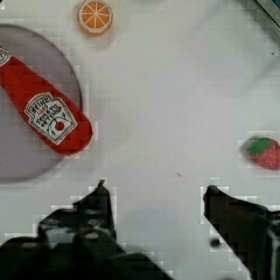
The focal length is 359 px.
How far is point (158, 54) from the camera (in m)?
0.552
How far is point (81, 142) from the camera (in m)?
0.502
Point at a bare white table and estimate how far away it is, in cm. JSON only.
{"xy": [163, 105], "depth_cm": 55.8}
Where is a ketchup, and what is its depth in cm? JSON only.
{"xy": [37, 99], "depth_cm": 50.0}
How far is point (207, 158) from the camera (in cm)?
56.8
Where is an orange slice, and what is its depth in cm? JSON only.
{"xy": [95, 15], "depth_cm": 53.4}
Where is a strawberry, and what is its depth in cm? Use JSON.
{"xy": [265, 153], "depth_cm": 56.6}
